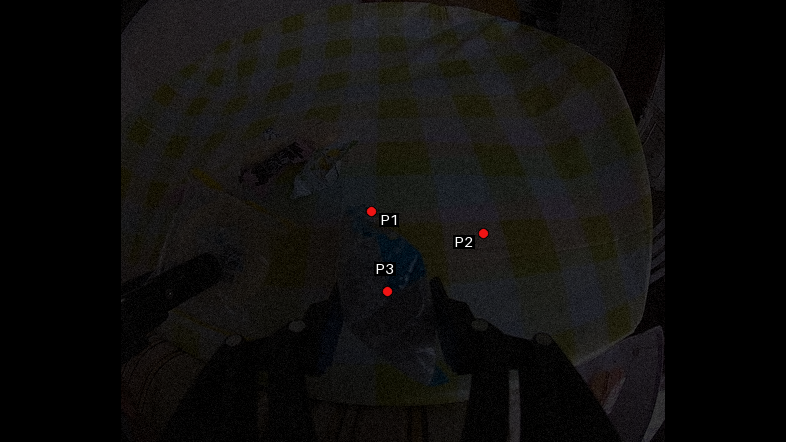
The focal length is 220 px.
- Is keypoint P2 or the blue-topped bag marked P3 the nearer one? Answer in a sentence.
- I'd say the blue-topped bag marked P3.
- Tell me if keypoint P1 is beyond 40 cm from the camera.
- no
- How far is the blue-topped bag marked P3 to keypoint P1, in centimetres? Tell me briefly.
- About 11.8 cm.
